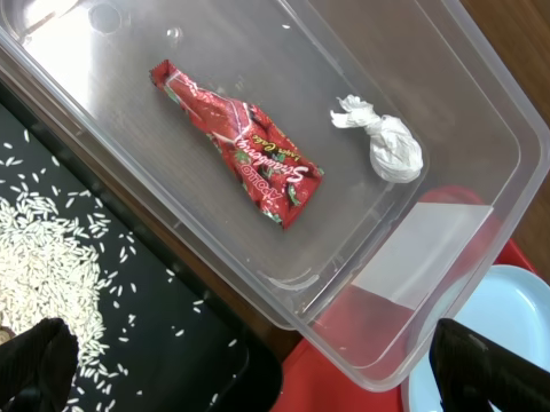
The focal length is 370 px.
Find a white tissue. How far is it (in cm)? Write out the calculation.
Pixel: (397, 160)
Endpoints: (346, 98), (416, 178)
Size in pixels = √((416 - 346)² + (178 - 98)²) = 106 px
Physical size ≈ 7.9 cm
Distance = focal length × physical size / size in pixels = 370 × 7.9 / 106 = 27.6 cm
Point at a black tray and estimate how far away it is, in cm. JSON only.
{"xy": [186, 367], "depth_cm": 24.8}
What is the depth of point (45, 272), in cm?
22.4
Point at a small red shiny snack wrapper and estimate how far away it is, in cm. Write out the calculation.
Pixel: (280, 175)
Endpoints: (163, 62), (305, 204)
Size in pixels = √((305 - 163)² + (204 - 62)²) = 201 px
Physical size ≈ 13.5 cm
Distance = focal length × physical size / size in pixels = 370 × 13.5 / 201 = 24.9 cm
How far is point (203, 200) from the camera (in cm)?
25.5
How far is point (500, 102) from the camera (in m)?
0.216
